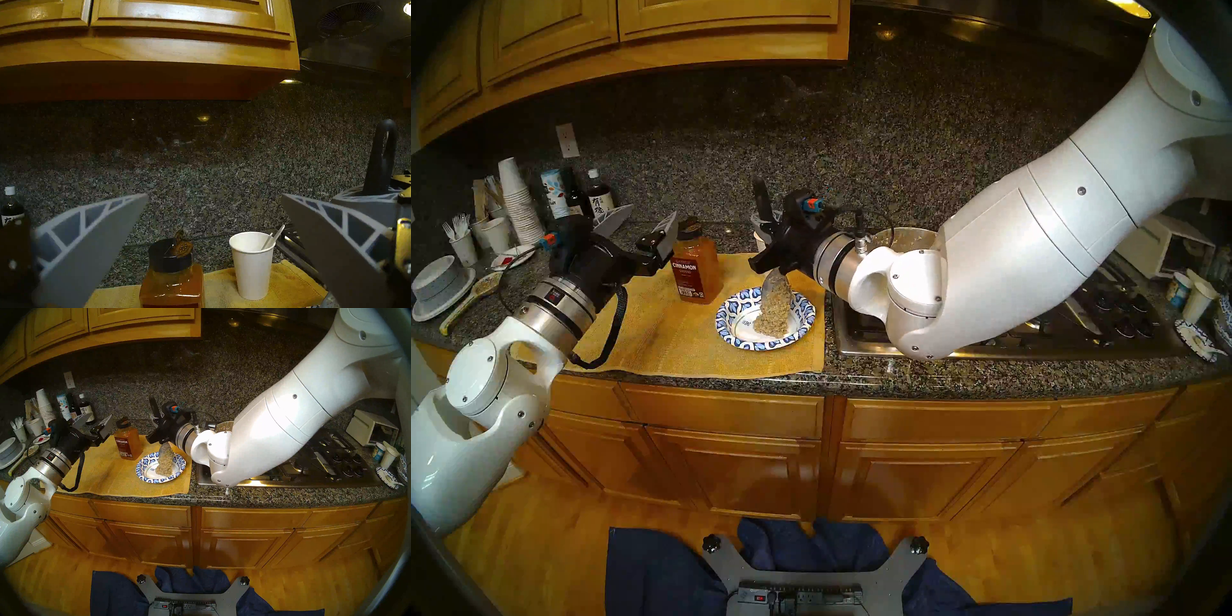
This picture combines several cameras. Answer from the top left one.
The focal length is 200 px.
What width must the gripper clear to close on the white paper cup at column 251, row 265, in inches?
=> Roughly 2.7in.
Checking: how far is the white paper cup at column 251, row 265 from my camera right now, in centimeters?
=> Roughly 34.2cm.
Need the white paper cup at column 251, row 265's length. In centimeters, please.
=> Roughly 12.7cm.
